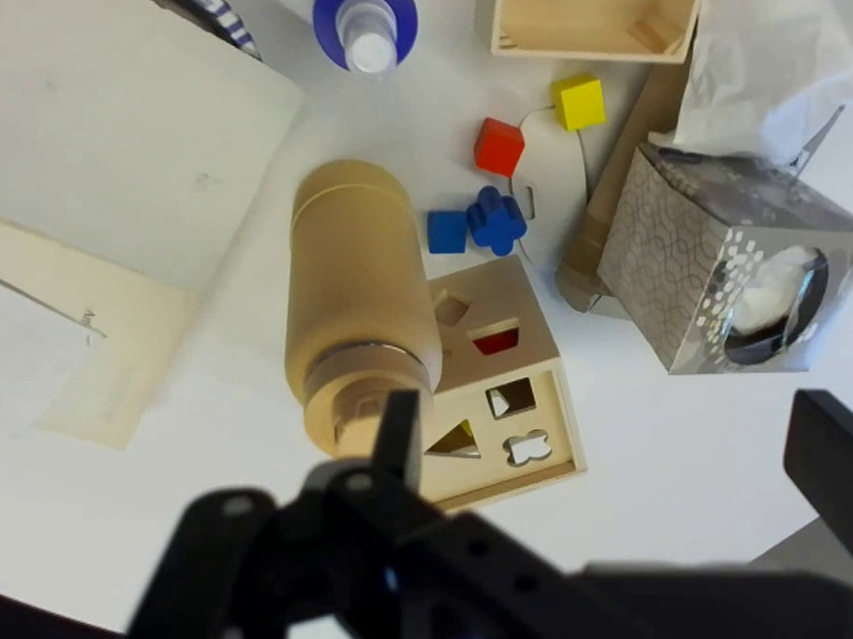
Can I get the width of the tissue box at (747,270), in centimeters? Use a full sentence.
The estimated width of the tissue box at (747,270) is 17 cm.
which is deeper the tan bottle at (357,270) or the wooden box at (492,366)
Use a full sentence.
Looking at the tan bottle at (357,270) and the wooden box at (492,366), the one further back is the wooden box.
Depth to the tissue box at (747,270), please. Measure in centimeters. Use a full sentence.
Relative to the camera, the tissue box at (747,270) sits at a depth of 43 cm.
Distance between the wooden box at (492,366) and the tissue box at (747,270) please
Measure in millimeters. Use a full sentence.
The segment joining the wooden box at (492,366) and the tissue box at (747,270) has a length of 182 mm.
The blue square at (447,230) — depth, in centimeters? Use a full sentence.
The distance between the lens and the blue square at (447,230) is 54 cm.
